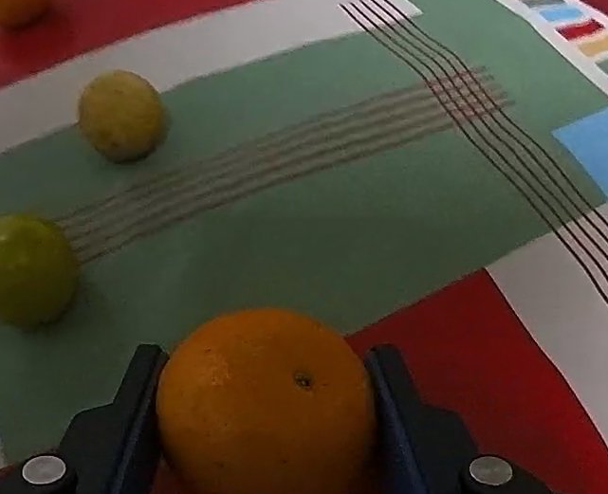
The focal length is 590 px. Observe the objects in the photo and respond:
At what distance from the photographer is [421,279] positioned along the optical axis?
0.15 m

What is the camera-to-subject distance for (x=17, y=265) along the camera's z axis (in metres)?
0.13

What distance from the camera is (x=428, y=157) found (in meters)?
0.18

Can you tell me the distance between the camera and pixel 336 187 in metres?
0.17

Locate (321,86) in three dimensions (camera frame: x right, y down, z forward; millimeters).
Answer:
(6, -56, 198)

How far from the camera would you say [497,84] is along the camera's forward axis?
7.90 inches

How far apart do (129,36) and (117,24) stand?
0.042 feet

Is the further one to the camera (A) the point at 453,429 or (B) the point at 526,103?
(B) the point at 526,103

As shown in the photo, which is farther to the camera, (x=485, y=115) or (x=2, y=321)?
(x=485, y=115)

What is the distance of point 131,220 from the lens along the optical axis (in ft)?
0.54

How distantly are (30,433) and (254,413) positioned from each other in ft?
0.23

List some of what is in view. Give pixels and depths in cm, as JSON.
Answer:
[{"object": "larger orange", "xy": [267, 413], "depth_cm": 9.4}]

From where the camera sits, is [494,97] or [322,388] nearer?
[322,388]

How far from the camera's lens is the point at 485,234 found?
0.16 m

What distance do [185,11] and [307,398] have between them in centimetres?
18.7

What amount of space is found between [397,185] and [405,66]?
0.06 m

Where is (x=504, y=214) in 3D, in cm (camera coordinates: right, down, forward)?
(5.9, -0.9, 16.6)

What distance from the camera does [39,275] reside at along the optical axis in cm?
13.2
